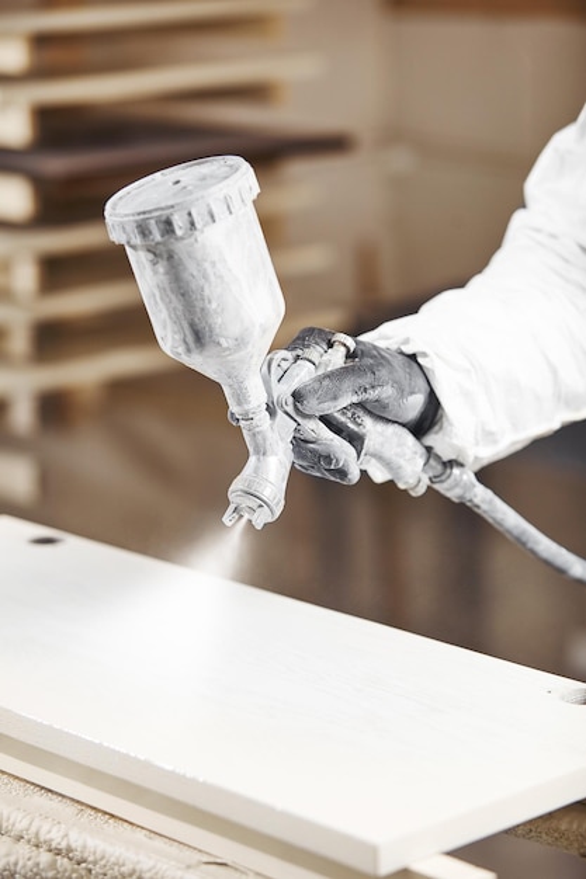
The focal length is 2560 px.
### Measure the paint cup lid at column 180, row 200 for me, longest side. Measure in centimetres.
11.1 cm

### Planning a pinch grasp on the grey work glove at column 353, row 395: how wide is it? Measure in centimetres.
11.9 cm

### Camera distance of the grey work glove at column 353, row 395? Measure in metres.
1.945 m

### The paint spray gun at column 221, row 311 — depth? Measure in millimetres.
1830 mm

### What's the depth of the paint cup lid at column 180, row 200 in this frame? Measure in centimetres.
180.1 cm

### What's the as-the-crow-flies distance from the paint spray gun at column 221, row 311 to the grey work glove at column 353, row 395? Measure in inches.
6.4 in

